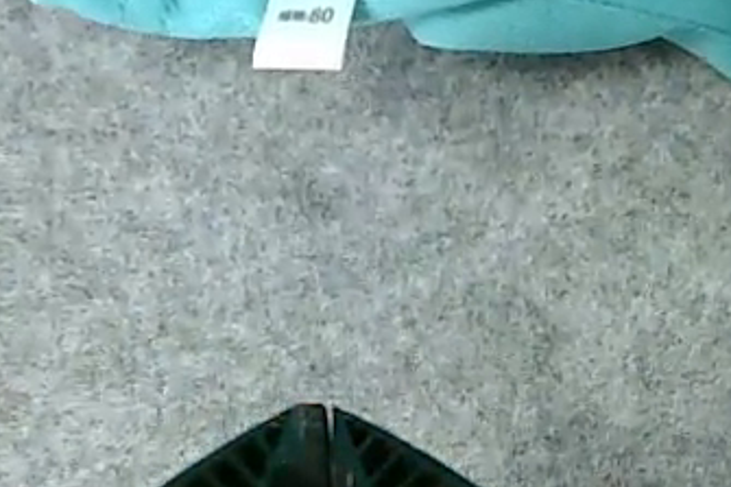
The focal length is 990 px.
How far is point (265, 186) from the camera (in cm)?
18.2
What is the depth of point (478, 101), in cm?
17.6
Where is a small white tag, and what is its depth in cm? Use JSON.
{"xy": [308, 20], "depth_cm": 15.7}
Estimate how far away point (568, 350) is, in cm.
19.1
